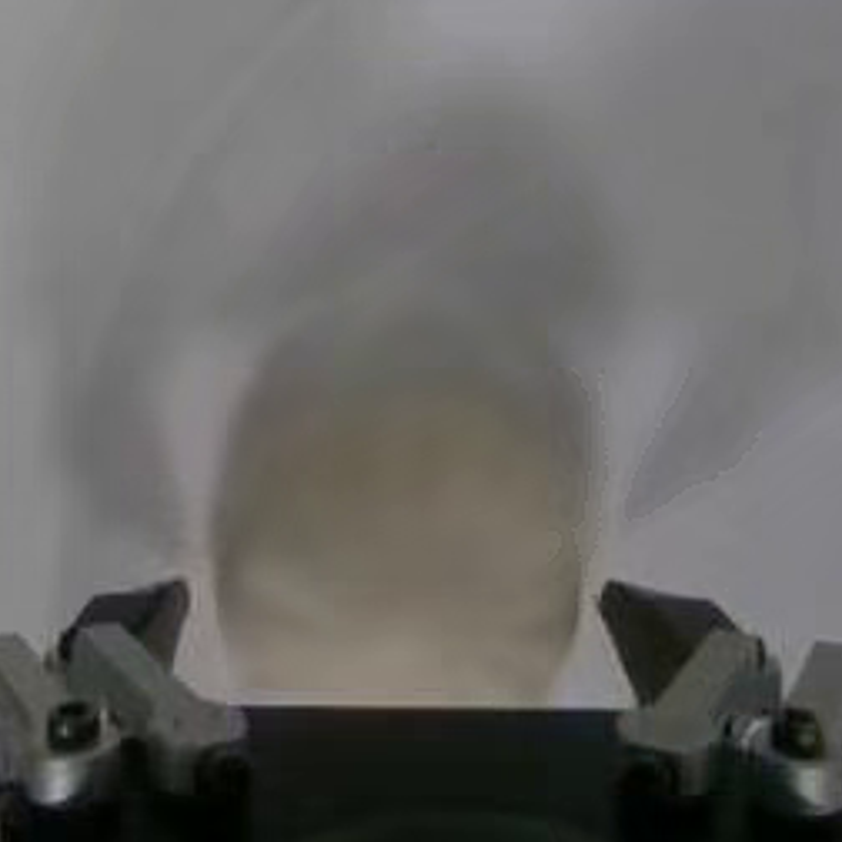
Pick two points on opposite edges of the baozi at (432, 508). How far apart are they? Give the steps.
Actual span ≈ 8.9 cm
Edges: (212, 505), (600, 512)
Apparent span = √((600 - 212)² + (512 - 505)²) = 388 px
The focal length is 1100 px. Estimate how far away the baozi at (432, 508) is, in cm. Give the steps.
Distance from the camera = focal length × actual span / apparent span = 1100 × 8.9 / 388 = 25.2 cm
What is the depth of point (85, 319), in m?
0.255
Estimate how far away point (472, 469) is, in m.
0.251
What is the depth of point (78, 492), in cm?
23.4
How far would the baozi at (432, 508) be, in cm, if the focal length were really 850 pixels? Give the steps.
Distance from the camera = focal length × actual span / apparent span = 850 × 8.9 / 388 = 19.5 cm
